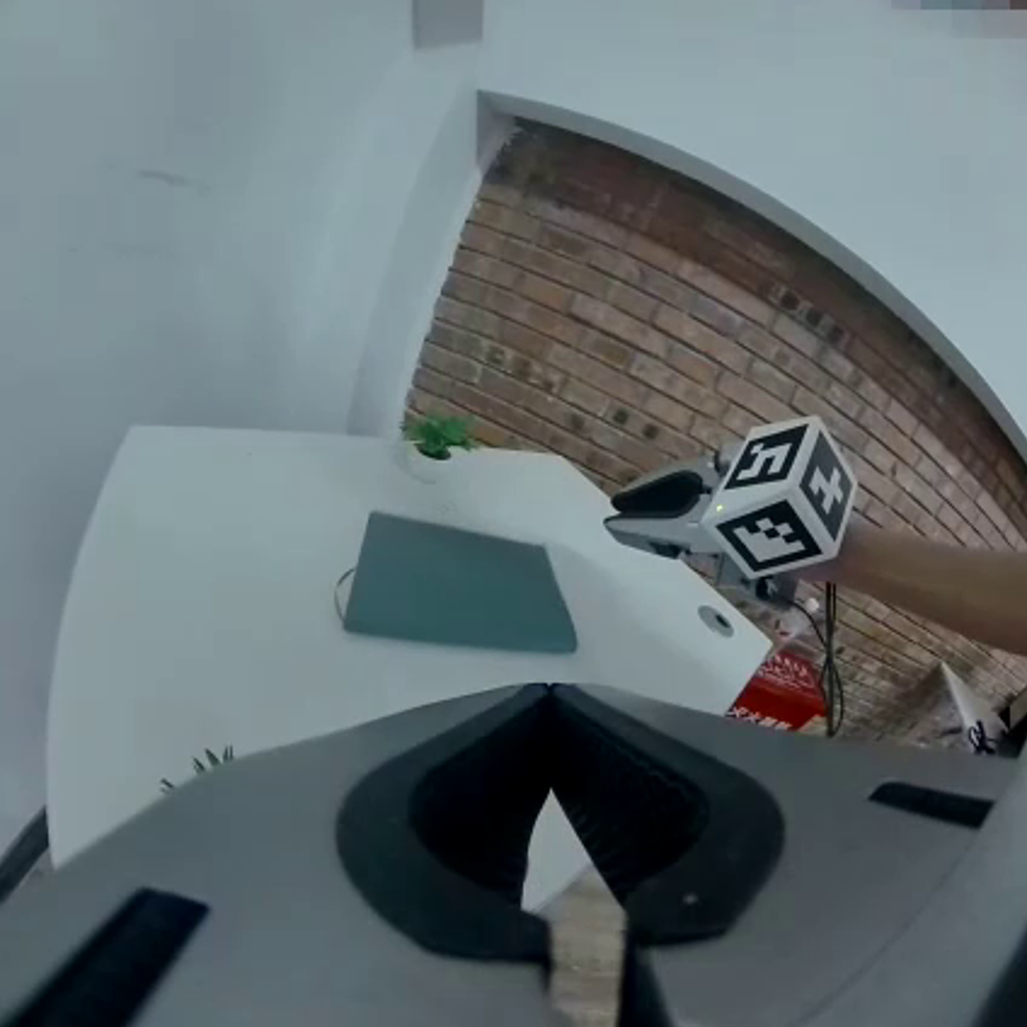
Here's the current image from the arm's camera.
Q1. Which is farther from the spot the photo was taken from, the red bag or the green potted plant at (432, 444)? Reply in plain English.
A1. Probably the red bag.

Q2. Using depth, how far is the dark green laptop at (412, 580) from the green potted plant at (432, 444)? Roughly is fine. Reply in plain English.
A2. Somewhere around 219 mm.

